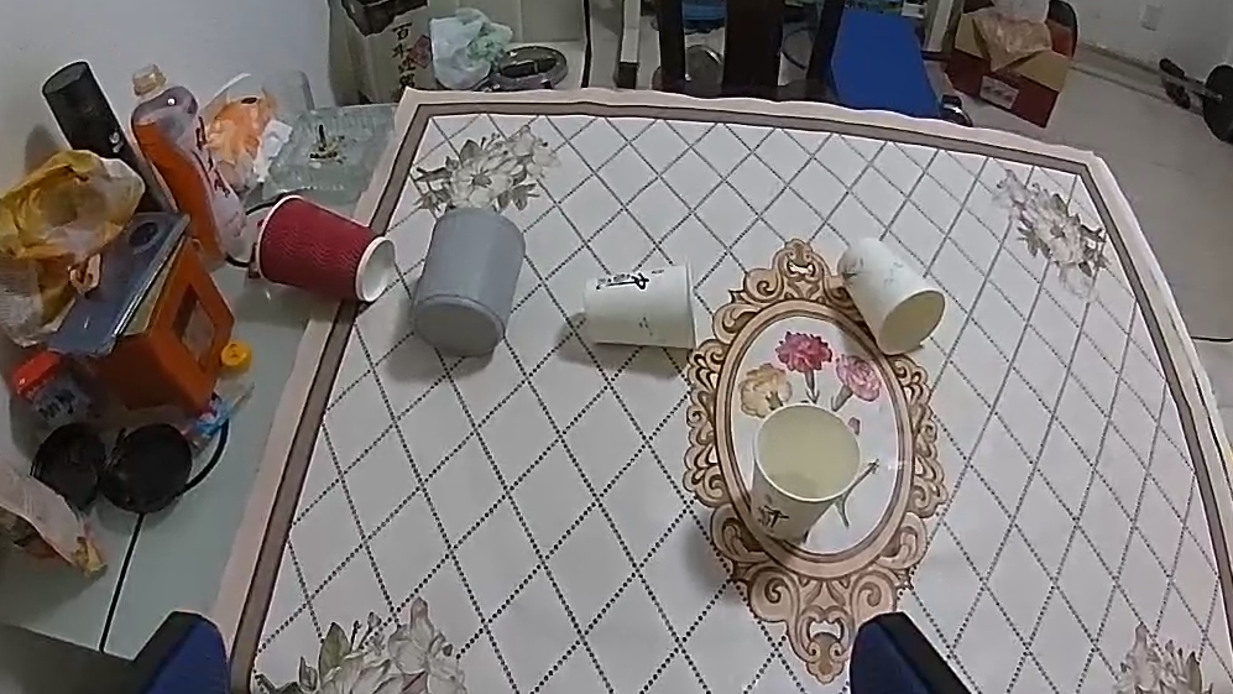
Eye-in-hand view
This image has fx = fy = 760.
Q1. For a two-finger grasp, how wide is the red cup at (304, 245)? (Unit: cm) Tell me briefly.
A1. Somewhere near 7.3 cm.

Q2. From this photo, how wide is the grey cup at (463, 301)? (Unit: cm) Tell me briefly.
A2. It's about 7.8 cm across.

Q3. Longest side of the grey cup at (463, 301) — how long? (Unit: cm) Tell me briefly.
A3. I'd guess 12.5 cm.

